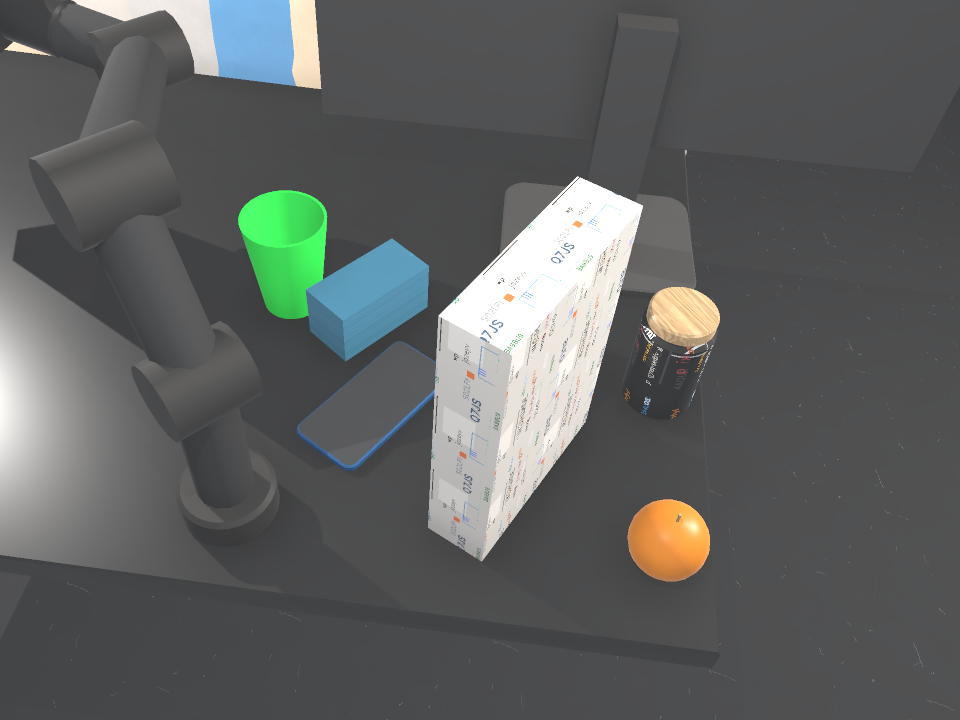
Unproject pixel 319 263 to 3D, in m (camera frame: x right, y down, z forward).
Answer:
(-0.159, -0.095, 0.875)

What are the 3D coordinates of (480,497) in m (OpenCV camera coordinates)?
(0.000, 0.106, 0.681)

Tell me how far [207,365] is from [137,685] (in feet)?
2.955

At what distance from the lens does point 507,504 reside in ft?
2.397

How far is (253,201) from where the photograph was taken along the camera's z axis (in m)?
0.864

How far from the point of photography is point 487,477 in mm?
657

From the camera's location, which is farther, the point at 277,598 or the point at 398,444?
the point at 398,444

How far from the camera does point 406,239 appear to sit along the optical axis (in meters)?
1.007

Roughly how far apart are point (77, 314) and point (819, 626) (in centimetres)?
120.8

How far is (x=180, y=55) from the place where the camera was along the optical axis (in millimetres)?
779

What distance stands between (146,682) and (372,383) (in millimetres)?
753

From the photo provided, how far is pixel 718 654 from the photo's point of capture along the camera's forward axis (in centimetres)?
71.2

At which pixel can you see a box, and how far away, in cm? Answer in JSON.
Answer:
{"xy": [524, 361], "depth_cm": 57.7}

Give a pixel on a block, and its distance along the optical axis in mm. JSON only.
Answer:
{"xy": [367, 298], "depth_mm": 859}

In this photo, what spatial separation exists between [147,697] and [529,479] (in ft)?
2.798

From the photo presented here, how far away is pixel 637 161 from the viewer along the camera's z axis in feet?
2.966

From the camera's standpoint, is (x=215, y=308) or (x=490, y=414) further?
(x=215, y=308)

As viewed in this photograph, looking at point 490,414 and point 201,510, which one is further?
point 201,510

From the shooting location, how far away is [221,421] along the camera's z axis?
0.646 metres
